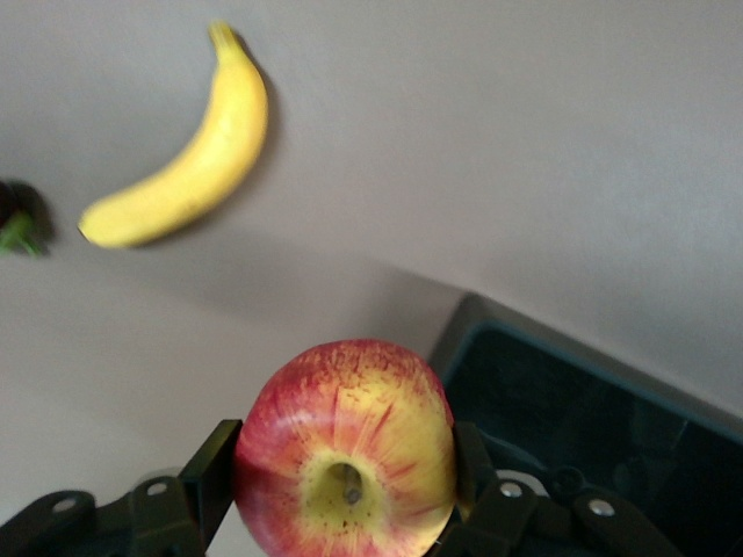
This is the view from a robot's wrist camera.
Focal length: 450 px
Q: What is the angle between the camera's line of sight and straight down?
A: 14 deg
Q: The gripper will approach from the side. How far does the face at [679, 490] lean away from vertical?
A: 89 deg
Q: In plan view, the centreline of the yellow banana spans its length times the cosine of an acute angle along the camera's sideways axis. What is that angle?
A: 52 deg
